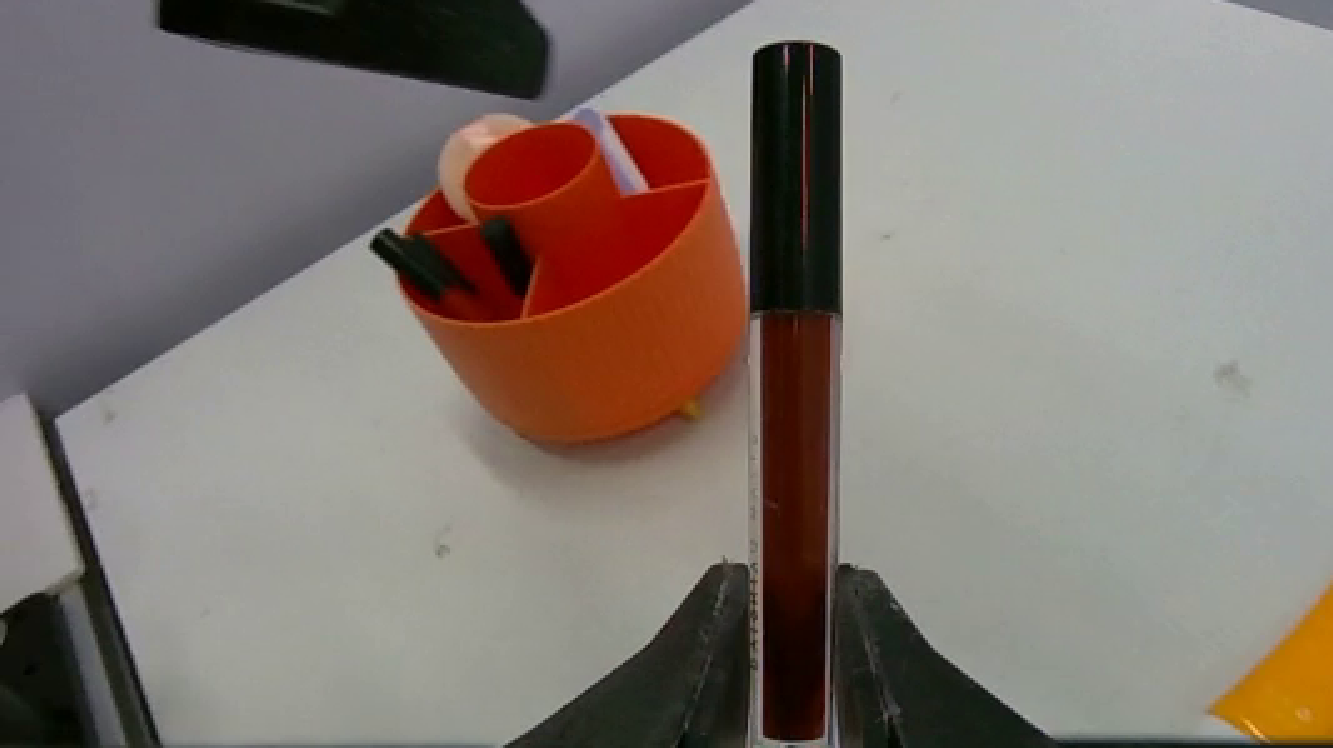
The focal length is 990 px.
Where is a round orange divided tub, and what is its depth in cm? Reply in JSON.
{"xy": [588, 281], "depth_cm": 42.5}
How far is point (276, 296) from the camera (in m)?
0.616
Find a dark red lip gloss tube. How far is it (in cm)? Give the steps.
Location: (796, 394)
Edge pixels: (759, 404), (839, 404)
Size in the image = 839 − 759 = 80 px
Actual size ≈ 1.2 cm
Distance = focal length × actual size / size in the image = 990 × 1.2 / 80 = 14.8 cm
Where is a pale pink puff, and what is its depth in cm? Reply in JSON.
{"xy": [456, 163], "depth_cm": 45.7}
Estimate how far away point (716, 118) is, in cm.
63.5
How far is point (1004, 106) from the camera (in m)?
0.579
